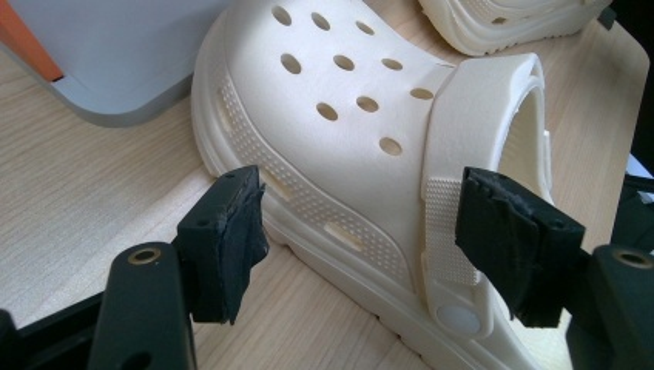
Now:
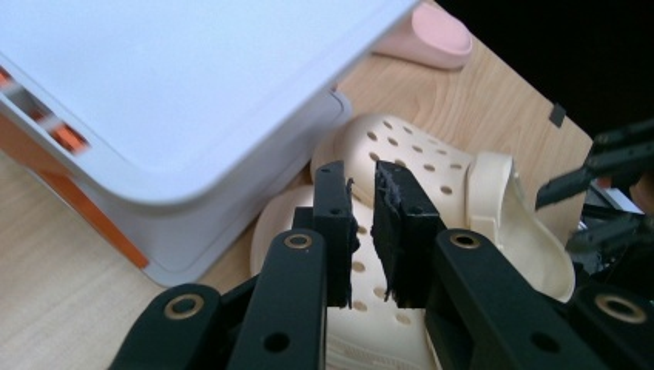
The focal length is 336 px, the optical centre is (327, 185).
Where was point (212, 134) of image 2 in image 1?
out of view
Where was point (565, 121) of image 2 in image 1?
[615, 26]
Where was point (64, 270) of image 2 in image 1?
out of view
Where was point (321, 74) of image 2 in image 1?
out of view
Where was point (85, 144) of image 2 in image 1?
out of view
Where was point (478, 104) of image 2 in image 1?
out of view
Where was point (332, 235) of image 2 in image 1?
on the gripper
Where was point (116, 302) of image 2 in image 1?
[8, 132]
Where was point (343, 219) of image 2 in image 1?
on the gripper
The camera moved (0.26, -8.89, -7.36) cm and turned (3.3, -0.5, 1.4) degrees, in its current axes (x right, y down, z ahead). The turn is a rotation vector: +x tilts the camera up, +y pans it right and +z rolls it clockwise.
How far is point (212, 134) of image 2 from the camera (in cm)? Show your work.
Same point in image 1: out of view, so can't triangulate
Estimated depth ~ 10.4 cm
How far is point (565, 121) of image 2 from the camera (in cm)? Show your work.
Same point in image 1: (615, 26)
Lens distortion: small
Corrected for the turn = (615, 26) rotated by (-3.3, 0.5, -1.4) degrees = (609, 41)
Disparity in y = 41 - 121 = -80 px
Pixels from centre = 41 - 185 = -144 px
Depth = (focal length * move down - pixels from centre * move ahead) / disparity = (336 * (-8.89) - (-144) * (-7.36)) / (-80) = (-2987.04 - 1059.84) / (-80) = -4046.88 / (-80) = 50.6 cm
